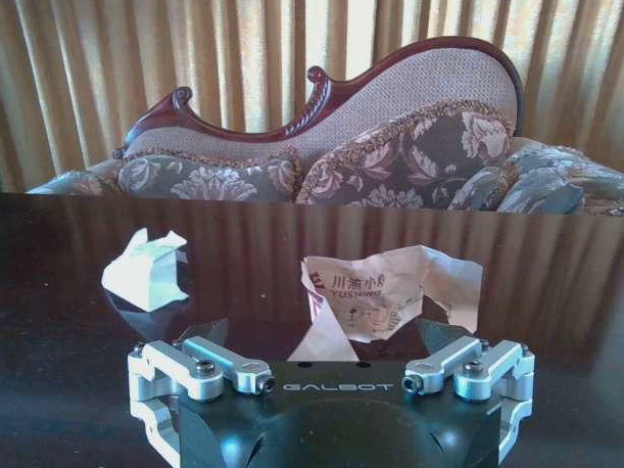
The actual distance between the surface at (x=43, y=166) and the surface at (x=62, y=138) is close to 24 cm.
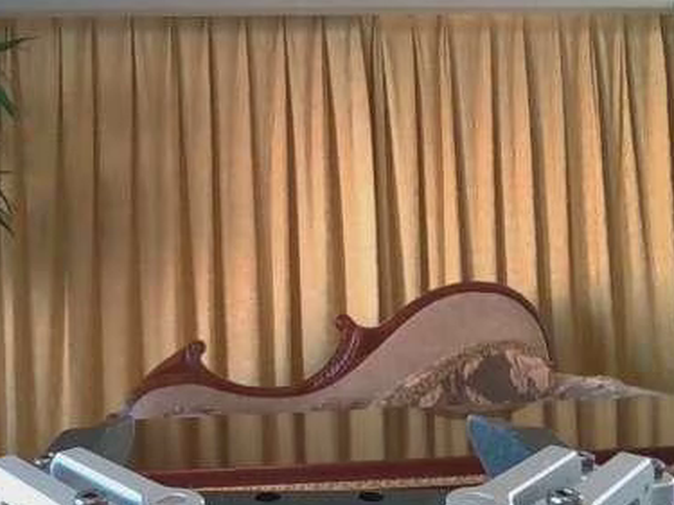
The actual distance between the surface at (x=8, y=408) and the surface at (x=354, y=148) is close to 194 cm.
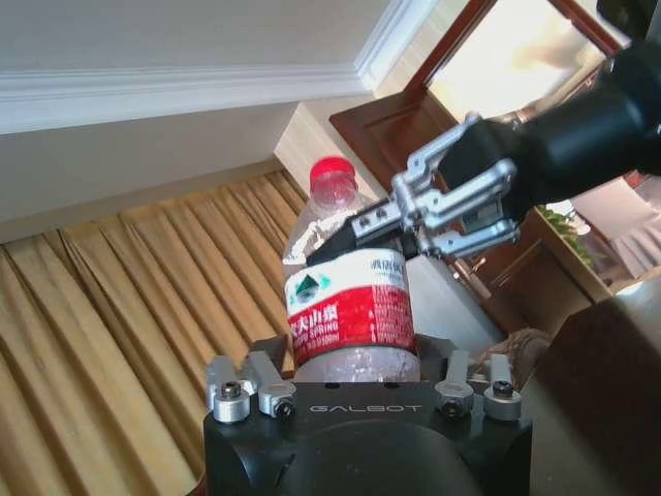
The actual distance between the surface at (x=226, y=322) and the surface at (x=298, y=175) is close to 101 cm.
